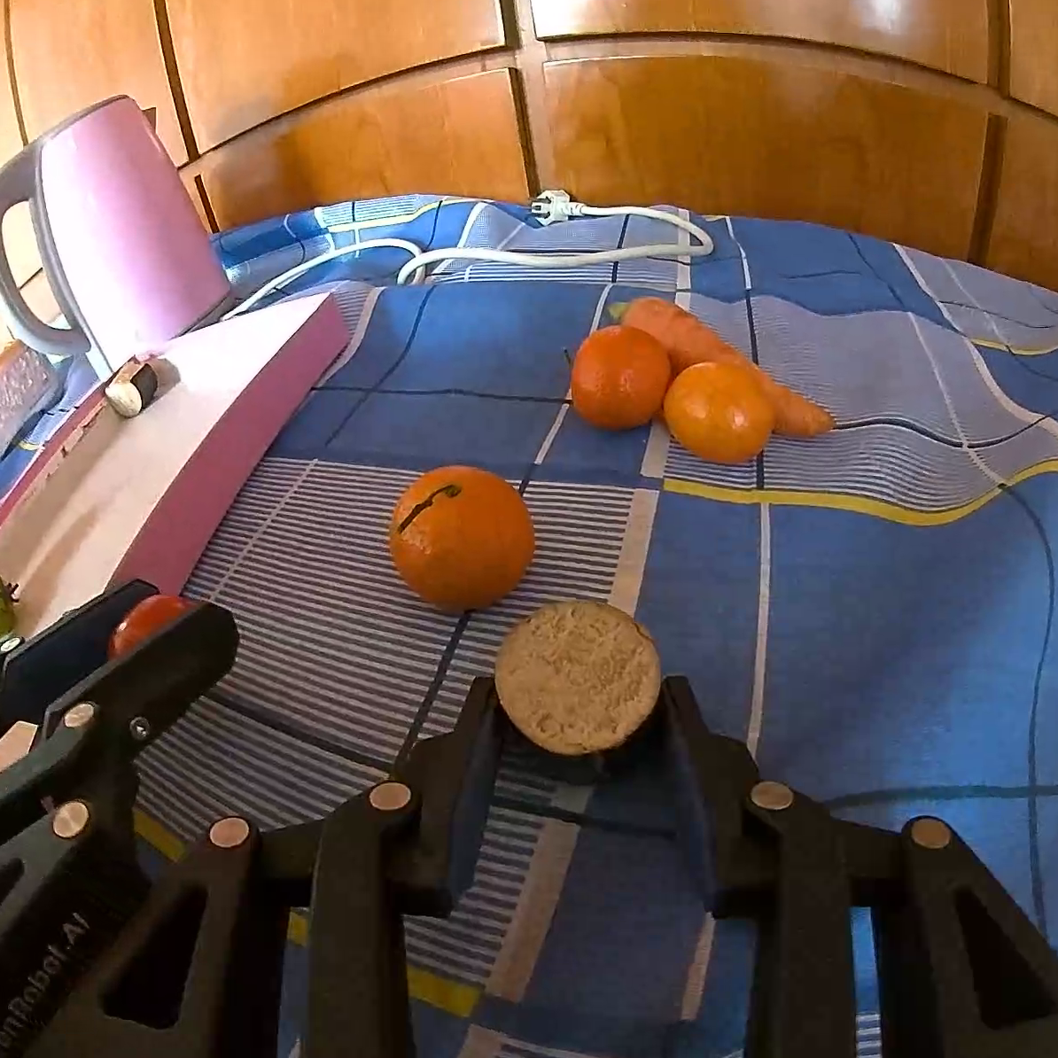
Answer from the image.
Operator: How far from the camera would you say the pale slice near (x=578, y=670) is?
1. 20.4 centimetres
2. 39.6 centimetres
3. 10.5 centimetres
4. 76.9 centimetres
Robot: 3
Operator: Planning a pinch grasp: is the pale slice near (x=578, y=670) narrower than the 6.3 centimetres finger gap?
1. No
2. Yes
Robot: 2
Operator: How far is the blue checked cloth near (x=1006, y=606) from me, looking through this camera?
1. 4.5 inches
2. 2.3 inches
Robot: 1
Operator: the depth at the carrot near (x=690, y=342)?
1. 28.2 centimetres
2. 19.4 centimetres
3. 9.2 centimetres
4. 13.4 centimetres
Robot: 2
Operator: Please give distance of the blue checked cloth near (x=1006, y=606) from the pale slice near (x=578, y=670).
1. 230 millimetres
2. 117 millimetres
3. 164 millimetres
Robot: 2
